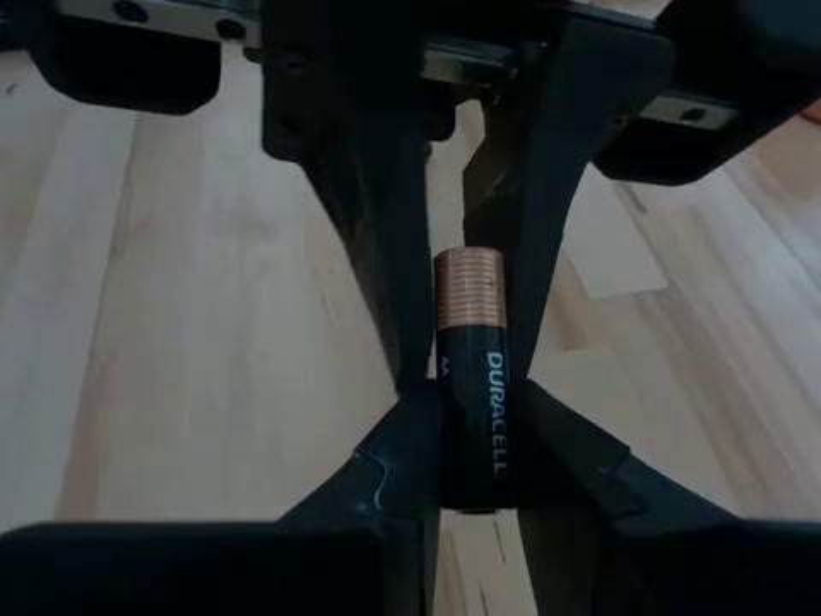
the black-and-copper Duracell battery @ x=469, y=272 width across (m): 0.012
